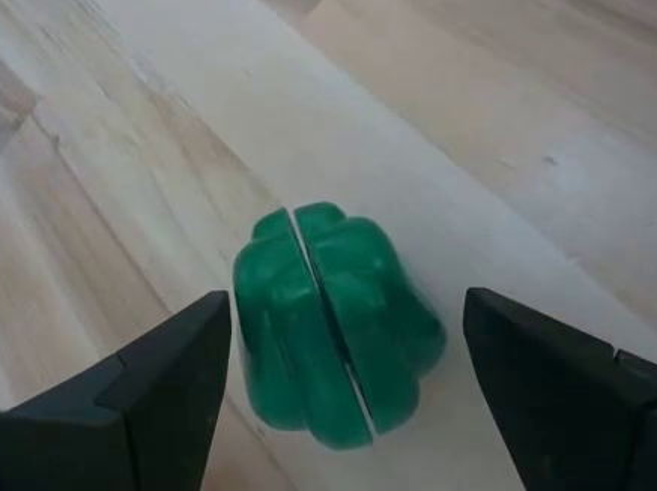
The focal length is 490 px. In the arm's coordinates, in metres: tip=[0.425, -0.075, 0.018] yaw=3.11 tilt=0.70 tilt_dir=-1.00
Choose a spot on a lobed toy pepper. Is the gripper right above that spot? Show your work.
Lobed toy pepper: at (337, 325)
Going straight down, the gripper lands at: (350, 307)
Error right in the image ≈ 0.004 m
Error up in the image ≈ -0.004 m
Image right, in the arm's axes = (cos(yaw), sin(yaw)) = (cos(3.11), sin(3.11)) = (-1.000, 0.032)
Image up, in the arm's axes = (-sin(yaw), cos(yaw)) = (-0.032, -1.000)
Move = error right · image right + error up · image up = 0.004 · (-1.000, 0.032) + (-0.004) · (-0.032, -1.000) = (-0.004, 0.004) m
Target = tip + move = (0.425, -0.075) + (-0.004, 0.004) = (0.421, -0.071) m
Length of the move = √((-0.004)² + 0.004²) = 0.006 m
Lined up (within 0.02 m)? 0.006 < 0.02, so yes
